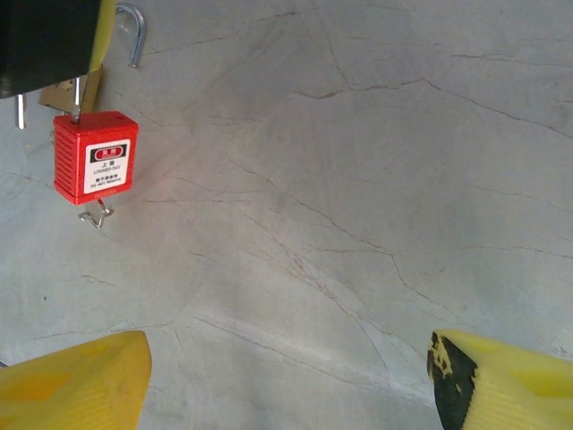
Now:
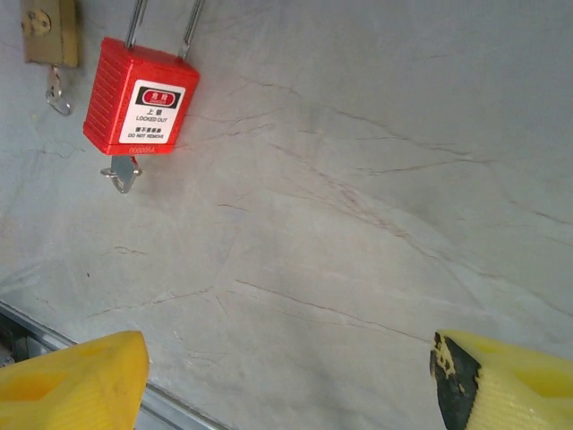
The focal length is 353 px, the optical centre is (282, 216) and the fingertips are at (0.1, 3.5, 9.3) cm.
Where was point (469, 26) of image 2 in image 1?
[389, 168]
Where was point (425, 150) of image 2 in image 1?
[355, 240]
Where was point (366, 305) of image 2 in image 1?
[300, 348]
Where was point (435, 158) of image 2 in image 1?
[360, 246]
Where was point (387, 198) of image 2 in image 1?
[325, 269]
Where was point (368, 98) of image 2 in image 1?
[321, 197]
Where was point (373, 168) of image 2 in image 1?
[318, 246]
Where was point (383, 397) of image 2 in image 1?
[303, 425]
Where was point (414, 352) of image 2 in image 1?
[331, 388]
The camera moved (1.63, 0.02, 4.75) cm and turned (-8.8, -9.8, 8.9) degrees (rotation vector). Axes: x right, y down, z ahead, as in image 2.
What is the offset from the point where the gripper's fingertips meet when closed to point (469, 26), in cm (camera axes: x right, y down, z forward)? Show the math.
In image 1: (389, 168)
Lens distortion: small
With the camera's turn undone = (389, 168) rotated by (8.8, 9.8, -8.9) degrees = (450, 83)
Shift in y = 83 − 26 = 57 px
Pixels from centre = 83 − 216 = -133 px
Depth = (focal length × move down − pixels from centre × move ahead) / shift = (353 × 0.02 − (-133) × 4.75) / 57 = (7.06 − (-631.75)) / 57 = 638.81 / 57 = 11.2 cm
Right of the camera = (x − centre x) × depth / focal length = (469 − 282) × 11.2 / 353 = 5.9 cm
Down from the camera = (y − centre y) × depth / focal length = (26 − 216) × 11.2 / 353 = -6.0 cm
From the fingertips = (right, down, depth) − fingertips = (5.9, -6.0, 11.2) − (0.1, 3.5, 9.3) = (5.8, -9.5, 1.9) cm
Would closing now pinch that exact spot? no
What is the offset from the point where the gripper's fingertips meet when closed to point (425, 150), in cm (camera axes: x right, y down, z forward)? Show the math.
In image 1: (355, 240)
Lens distortion: small
With the camera's turn undone = (355, 240) rotated by (8.8, 9.8, -8.9) degrees = (420, 168)
Shift in y = 168 − 150 = 18 px
Pixels from centre = 168 − 216 = -48 px
Depth = (focal length × move down − pixels from centre × move ahead) / shift = (353 × 0.02 − (-48) × 4.75) / 18 = (7.06 − (-228)) / 18 = 235.06 / 18 = 13.1 cm
Right of the camera = (x − centre x) × depth / focal length = (425 − 282) × 13.1 / 353 = 5.3 cm
Down from the camera = (y − centre y) × depth / focal length = (150 − 216) × 13.1 / 353 = -2.4 cm
From the fingertips = (right, down, depth) − fingertips = (5.3, -2.4, 13.1) − (0.1, 3.5, 9.3) = (5.2, -5.9, 3.8) cm
Would closing now pinch that exact spot? no
